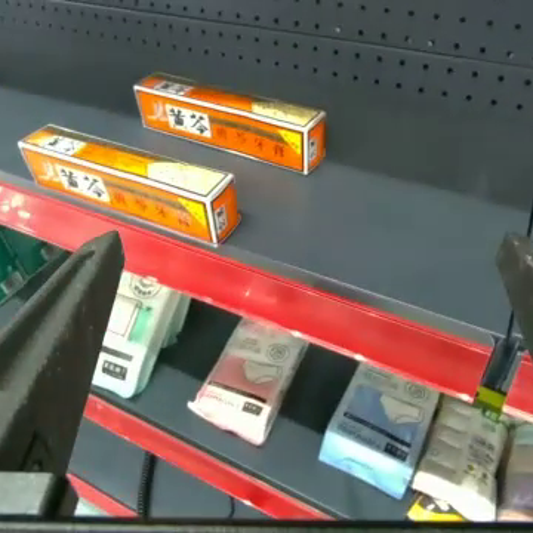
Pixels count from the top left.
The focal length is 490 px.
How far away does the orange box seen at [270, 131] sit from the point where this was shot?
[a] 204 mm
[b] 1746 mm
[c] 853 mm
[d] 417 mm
[d]
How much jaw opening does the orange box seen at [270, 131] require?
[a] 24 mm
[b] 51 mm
[b]
